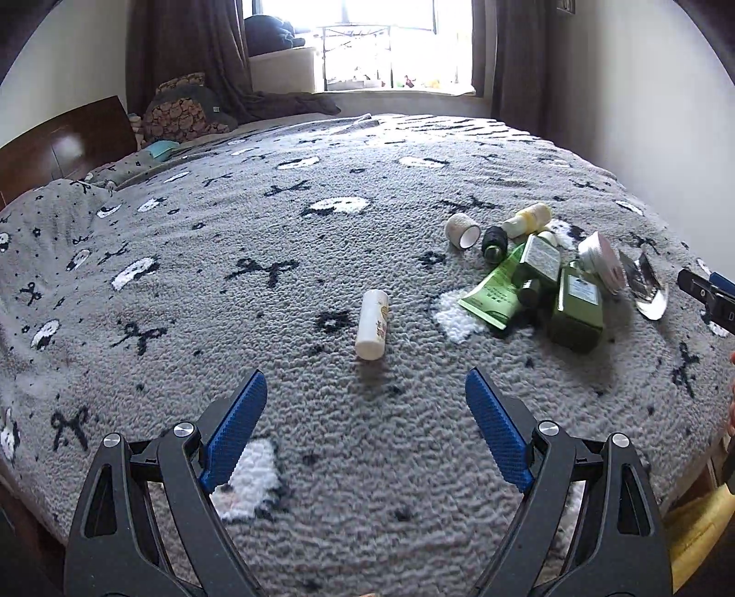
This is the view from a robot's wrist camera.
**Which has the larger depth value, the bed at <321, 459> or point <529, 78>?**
point <529, 78>

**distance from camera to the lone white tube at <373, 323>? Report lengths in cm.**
approximately 19.1 centimetres

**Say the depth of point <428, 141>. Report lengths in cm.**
approximately 62.1 centimetres

